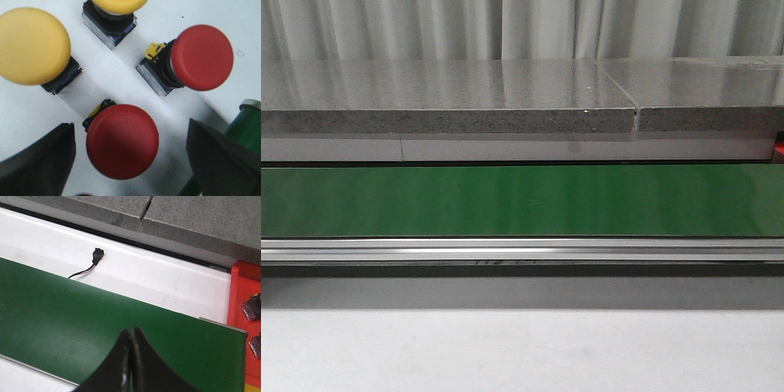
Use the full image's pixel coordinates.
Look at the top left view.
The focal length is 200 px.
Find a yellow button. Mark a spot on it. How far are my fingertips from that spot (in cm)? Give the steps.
Where the fingertips would meet: at (130, 147), depth ≈ 11.6 cm
Yellow button: at (33, 46), depth ≈ 9.7 cm
Ahead = object depth − fingertip depth = 9.7 − 11.6 = -1.9 cm
Right of the fingertips ≈ -4.6 cm
Down from the fingertips ≈ -5.4 cm
Straight-line distance = √(ahead² + right² + down²) = √((-1.9)² + (-4.6)² + (-5.4)²) = 7.3 cm
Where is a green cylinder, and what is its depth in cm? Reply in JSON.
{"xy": [244, 130], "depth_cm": 12.8}
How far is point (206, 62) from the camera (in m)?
0.115
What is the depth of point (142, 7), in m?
0.190
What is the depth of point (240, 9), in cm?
21.1
